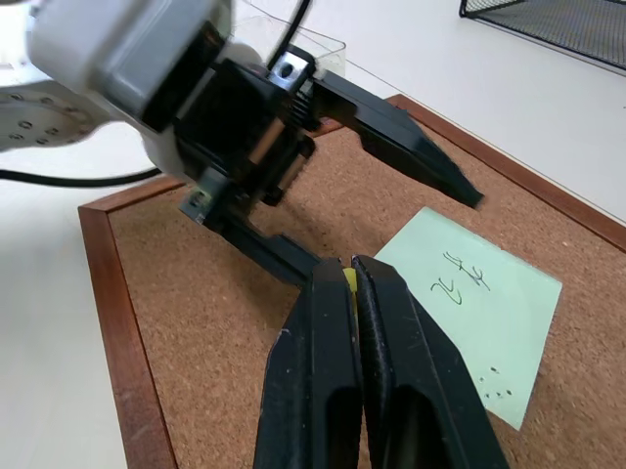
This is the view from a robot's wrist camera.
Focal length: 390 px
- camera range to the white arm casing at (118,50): 4 in
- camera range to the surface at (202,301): 8 in
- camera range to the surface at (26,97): 7 in
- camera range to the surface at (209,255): 9 in
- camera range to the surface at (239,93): 5 in
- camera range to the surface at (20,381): 7 in
